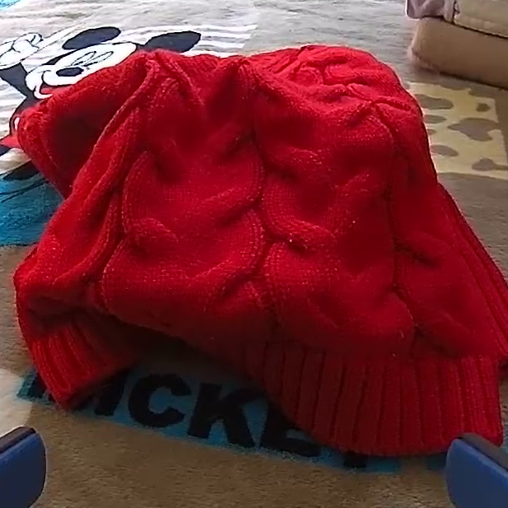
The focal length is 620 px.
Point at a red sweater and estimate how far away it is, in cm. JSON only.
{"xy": [254, 228], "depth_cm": 25.4}
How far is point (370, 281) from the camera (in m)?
0.245
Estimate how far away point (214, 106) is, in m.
0.290
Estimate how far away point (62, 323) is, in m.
0.275
